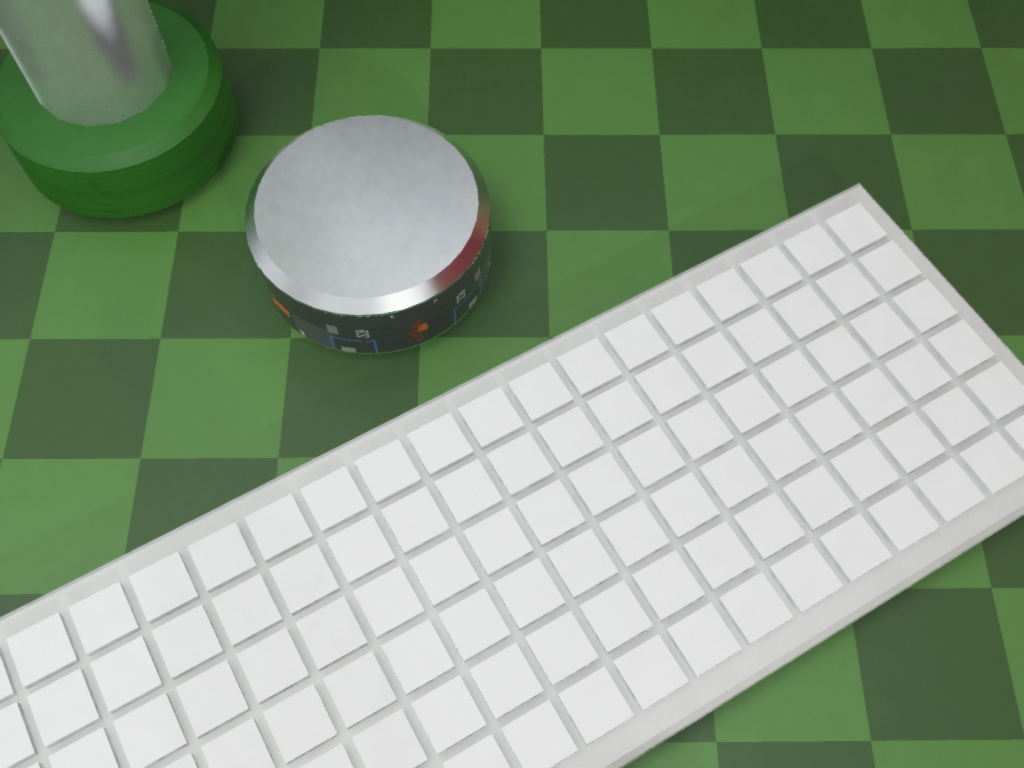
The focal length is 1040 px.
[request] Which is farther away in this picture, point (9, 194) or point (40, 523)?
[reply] It's point (9, 194).
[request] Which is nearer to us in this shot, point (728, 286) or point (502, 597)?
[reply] Point (502, 597) is closest.
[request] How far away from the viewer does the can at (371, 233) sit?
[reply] Depth: 35.3 cm.
